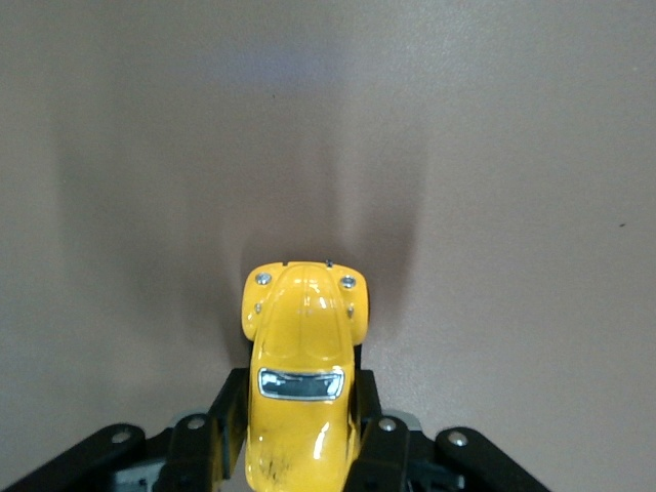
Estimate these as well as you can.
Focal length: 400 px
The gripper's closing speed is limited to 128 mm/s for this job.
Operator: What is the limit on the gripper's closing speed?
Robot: The closing speed is limited to 128 mm/s.
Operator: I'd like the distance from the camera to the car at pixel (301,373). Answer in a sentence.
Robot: It's 13.2 centimeters away.
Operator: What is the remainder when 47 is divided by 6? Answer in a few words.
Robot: The remainder is 5
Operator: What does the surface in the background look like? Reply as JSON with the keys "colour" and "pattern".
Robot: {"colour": "grey", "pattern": "plain"}
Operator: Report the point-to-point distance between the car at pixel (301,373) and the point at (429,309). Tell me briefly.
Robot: Just about 5.9 centimeters.
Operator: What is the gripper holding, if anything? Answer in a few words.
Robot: A yellow toy car
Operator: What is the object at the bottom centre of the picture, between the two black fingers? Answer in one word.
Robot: Car
